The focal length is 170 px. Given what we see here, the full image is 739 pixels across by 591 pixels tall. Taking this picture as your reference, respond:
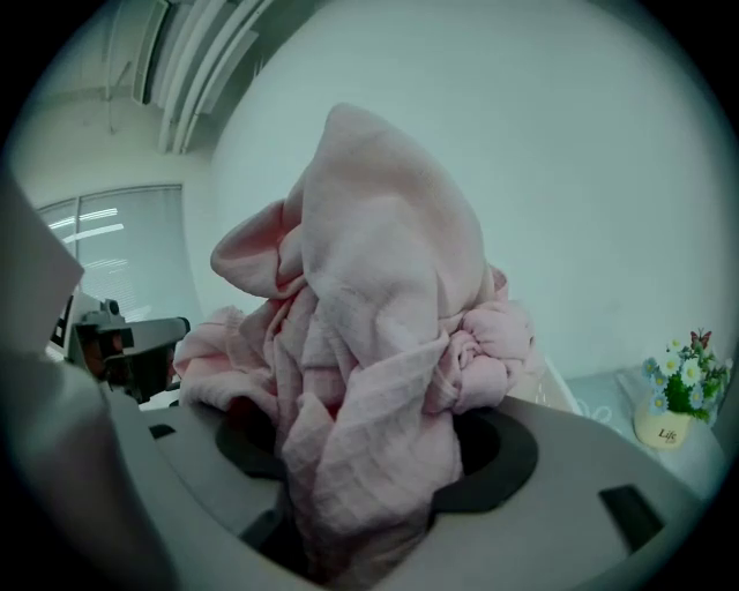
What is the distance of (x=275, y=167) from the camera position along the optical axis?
2.069 ft

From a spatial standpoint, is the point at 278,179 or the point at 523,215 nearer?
the point at 523,215

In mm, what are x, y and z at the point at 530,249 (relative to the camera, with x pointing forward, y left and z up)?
(293, -341, 98)

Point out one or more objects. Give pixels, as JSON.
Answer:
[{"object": "pink laundry", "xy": [371, 346]}]

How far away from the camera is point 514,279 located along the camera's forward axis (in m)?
0.327

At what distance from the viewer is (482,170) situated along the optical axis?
0.986 ft

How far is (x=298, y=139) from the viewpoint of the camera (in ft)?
1.714

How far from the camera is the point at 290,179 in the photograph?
597 mm

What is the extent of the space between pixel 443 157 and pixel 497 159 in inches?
4.82

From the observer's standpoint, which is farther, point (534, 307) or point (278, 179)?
point (278, 179)

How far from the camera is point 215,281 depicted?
4.277 feet

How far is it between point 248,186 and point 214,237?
0.955 m

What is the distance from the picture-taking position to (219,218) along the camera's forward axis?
3.827 feet

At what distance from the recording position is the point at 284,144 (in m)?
0.567

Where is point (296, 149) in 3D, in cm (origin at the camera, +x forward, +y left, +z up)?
(54.2, 30.3, 58.2)

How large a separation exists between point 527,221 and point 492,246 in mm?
96

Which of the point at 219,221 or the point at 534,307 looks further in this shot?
the point at 219,221

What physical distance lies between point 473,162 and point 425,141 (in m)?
0.133
